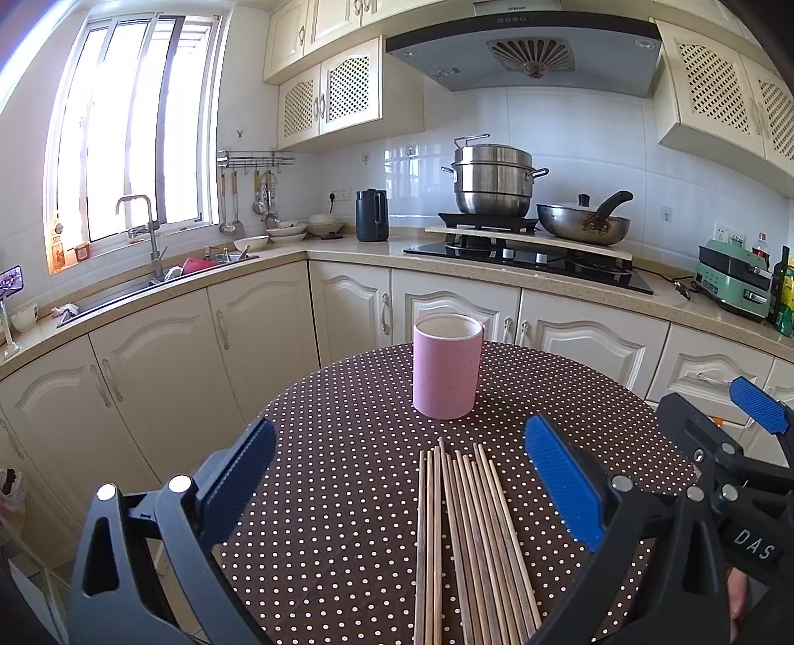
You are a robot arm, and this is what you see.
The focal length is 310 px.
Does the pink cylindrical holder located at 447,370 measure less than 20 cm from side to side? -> Yes
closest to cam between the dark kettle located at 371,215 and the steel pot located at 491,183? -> steel pot
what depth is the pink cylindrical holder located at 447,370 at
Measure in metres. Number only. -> 0.369
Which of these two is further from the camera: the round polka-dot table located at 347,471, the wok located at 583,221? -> wok
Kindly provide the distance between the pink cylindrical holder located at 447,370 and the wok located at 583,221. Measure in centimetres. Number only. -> 67.8
